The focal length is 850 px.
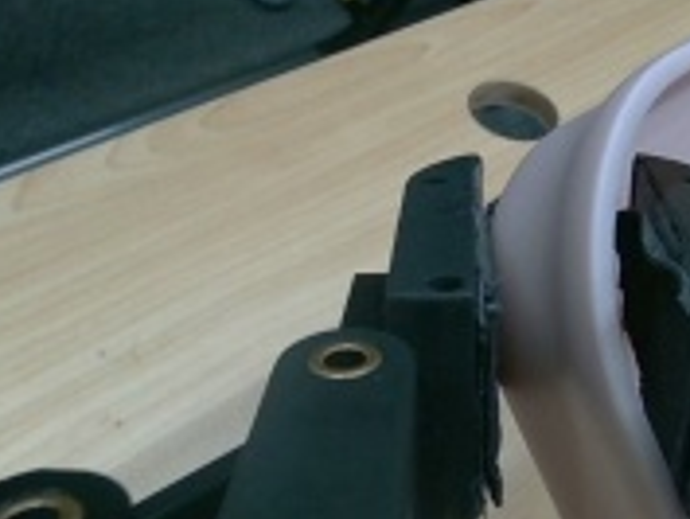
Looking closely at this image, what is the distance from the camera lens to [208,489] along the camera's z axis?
0.07 meters

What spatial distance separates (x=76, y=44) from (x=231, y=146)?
112.4 cm

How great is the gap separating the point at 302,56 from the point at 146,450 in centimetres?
122.8

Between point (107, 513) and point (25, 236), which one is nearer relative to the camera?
point (107, 513)

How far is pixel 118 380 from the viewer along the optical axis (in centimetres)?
31.8

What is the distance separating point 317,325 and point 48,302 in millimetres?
99

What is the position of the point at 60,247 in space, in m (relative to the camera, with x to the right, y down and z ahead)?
(-0.109, -0.005, 0.355)

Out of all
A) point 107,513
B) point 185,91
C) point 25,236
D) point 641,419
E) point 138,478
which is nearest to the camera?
point 107,513

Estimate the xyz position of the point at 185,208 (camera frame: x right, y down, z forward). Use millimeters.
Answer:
(-65, -22, 374)

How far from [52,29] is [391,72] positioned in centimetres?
114.3

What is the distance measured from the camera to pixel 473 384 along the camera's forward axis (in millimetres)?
84

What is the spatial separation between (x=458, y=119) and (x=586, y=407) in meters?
0.35

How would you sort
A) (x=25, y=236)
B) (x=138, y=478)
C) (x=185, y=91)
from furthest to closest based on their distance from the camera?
(x=185, y=91), (x=25, y=236), (x=138, y=478)

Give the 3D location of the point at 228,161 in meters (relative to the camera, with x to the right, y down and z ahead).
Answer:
(-0.051, -0.044, 0.394)

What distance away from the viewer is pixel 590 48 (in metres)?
0.48

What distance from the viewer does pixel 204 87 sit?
1388 millimetres

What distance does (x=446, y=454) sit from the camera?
0.280ft

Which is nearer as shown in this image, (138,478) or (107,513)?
(107,513)

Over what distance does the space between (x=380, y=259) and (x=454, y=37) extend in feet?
0.57

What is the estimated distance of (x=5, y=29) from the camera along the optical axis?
1435 mm

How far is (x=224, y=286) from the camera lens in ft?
1.14

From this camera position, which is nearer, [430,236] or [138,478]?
[430,236]

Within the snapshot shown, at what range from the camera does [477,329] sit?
3.32 inches
